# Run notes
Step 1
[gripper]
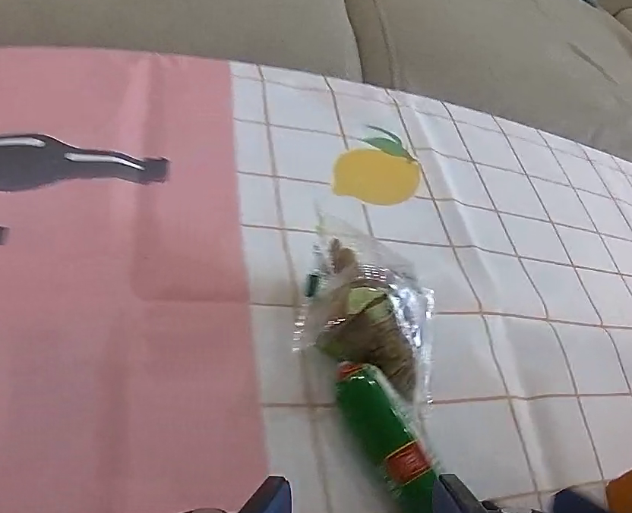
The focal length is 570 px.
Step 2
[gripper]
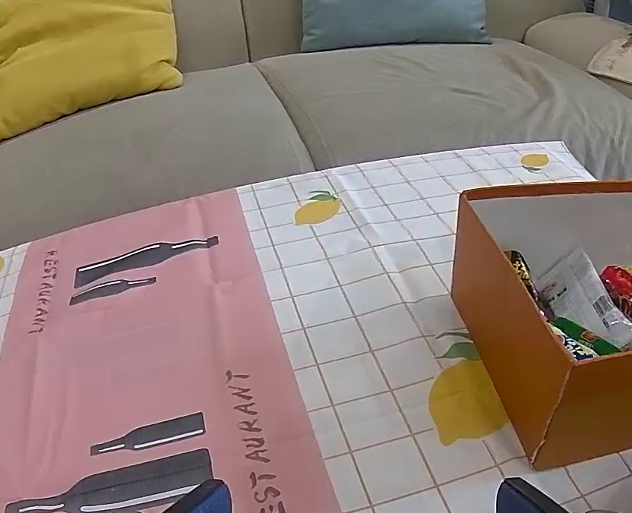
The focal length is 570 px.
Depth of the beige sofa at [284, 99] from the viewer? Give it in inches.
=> 41.6 inches
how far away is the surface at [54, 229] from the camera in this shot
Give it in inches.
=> 29.2 inches
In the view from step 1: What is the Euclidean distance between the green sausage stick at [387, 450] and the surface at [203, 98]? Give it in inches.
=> 9.4 inches
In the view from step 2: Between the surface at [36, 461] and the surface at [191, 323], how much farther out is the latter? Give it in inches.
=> 4.9 inches
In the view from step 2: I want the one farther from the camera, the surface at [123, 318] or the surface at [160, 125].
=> the surface at [160, 125]
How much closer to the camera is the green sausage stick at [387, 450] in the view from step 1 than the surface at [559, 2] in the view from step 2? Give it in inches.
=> 48.6 inches
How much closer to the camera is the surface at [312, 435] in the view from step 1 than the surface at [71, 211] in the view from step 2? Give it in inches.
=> 21.7 inches
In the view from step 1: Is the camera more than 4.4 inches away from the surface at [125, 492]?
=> yes
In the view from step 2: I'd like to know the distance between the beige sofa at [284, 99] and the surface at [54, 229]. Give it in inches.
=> 19.9 inches
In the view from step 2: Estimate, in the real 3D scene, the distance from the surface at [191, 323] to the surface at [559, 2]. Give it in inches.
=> 57.6 inches
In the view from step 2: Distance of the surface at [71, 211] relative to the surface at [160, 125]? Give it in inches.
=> 10.0 inches
